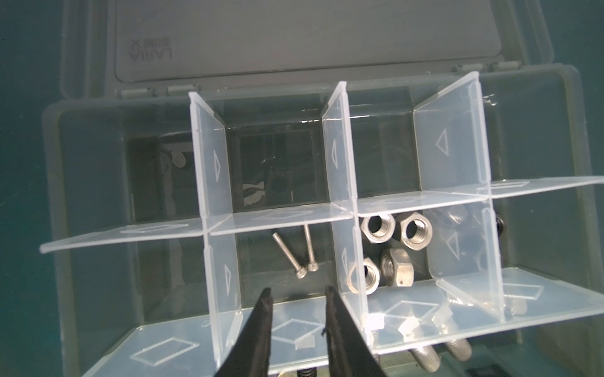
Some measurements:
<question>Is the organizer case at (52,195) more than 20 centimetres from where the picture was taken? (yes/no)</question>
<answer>No.</answer>
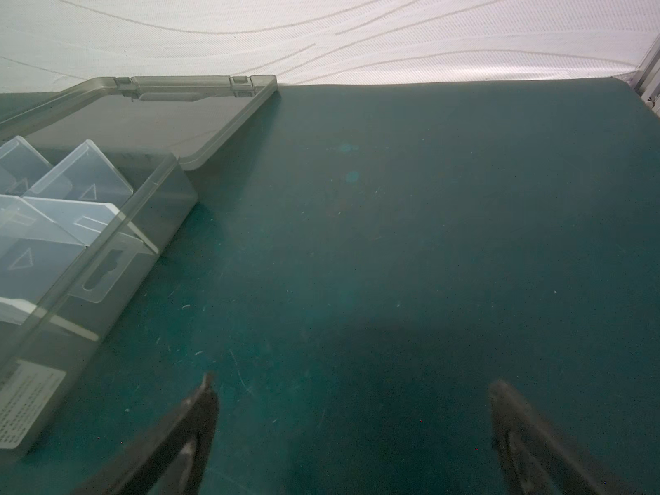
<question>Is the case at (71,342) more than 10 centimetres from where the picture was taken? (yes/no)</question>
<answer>Yes.</answer>
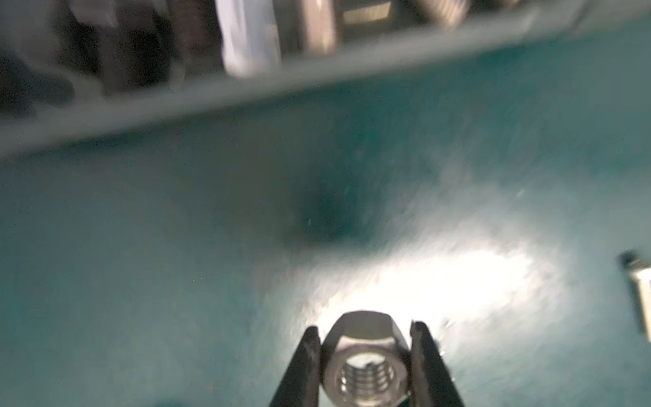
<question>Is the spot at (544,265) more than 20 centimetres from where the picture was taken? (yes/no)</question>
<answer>No.</answer>
